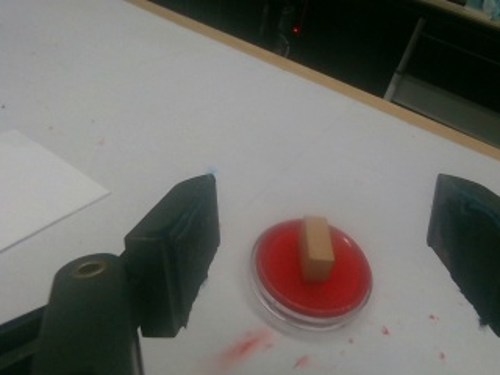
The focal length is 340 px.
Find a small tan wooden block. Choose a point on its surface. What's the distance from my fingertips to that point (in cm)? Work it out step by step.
Where the fingertips would meet: pixel (324, 207), depth ≈ 11.2 cm
Small tan wooden block: pixel (316, 247), depth ≈ 20.0 cm
Forward = object depth − fingertip depth = 20.0 − 11.2 = 8.8 cm
Right of the fingertips ≈ 0.2 cm
Down from the fingertips ≈ 2.9 cm
Distance = √(forward² + right² + down²) = √(8.8² + 0.2² + 2.9²) = 9.3 cm
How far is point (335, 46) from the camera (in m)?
1.75
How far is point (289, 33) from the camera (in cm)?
183.5
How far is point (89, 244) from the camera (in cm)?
20.7
